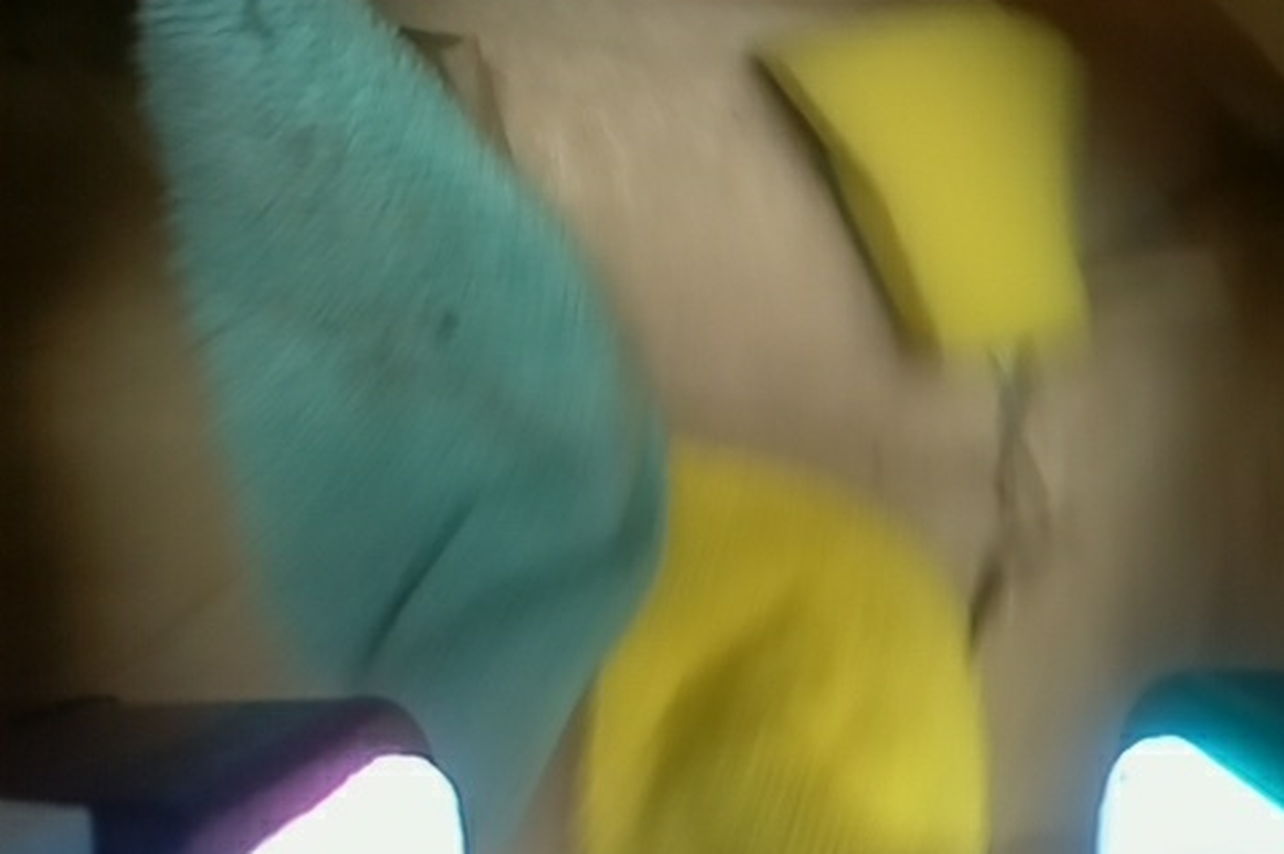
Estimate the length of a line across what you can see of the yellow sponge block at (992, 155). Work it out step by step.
True size ≈ 3.7 cm
Endpoints: (857, 226), (1076, 112)
Size in pixels = √((1076 - 857)² + (226 - 112)²) = 247 px
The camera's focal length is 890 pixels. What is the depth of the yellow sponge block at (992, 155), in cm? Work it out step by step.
Distance = focal length · true size / size in pixels = 890 · 3.7 / 247 = 13.3 cm
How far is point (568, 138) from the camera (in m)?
0.141
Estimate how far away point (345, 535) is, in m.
0.140
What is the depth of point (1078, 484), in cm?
16.6
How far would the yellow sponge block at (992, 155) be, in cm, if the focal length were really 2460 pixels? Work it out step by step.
Distance = focal length · true size / size in pixels = 2460 · 3.7 / 247 = 36.9 cm
